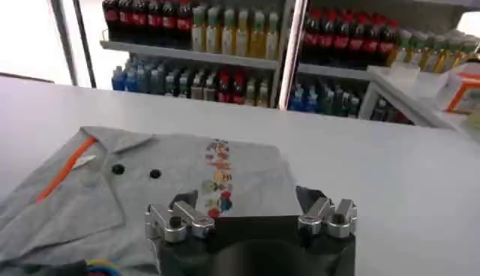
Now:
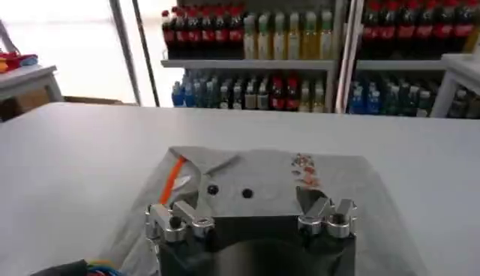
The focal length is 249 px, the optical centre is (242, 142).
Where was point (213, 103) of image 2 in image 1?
[157, 92]
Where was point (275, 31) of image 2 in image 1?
[224, 25]
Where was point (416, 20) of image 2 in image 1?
[350, 33]
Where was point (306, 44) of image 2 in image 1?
[253, 42]
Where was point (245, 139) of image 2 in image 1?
[168, 124]
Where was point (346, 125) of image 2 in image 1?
[270, 118]
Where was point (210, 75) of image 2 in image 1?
[156, 63]
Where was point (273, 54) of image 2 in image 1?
[221, 48]
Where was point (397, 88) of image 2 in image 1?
[332, 93]
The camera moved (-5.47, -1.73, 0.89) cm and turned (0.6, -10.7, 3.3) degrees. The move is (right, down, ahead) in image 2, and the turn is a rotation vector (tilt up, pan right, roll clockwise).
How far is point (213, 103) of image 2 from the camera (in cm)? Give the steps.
In image 1: (157, 92)
Lens distortion: small
Without the rotation = (157, 92) rotated by (-0.6, 10.7, -3.3) degrees = (204, 100)
Disparity in x = 204 - 213 = -9 px, too small to triangulate
Estimated depth ≈ 141.1 cm
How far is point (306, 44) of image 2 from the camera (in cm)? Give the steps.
In image 1: (253, 42)
Lens distortion: small
Without the rotation = (253, 42) rotated by (-0.6, 10.7, -3.3) degrees = (294, 41)
Disparity in x = 294 - 306 = -12 px
Pixels from centre = 294 - 242 = 52 px
Depth = (focal length · move right - pixels from centre · move ahead) / disparity = (249 · (-5.47) - 52 · 0.89) / (-12) = (-1362.03 - 46.28) / (-12) = -1408.31 / (-12) = 117.4 cm
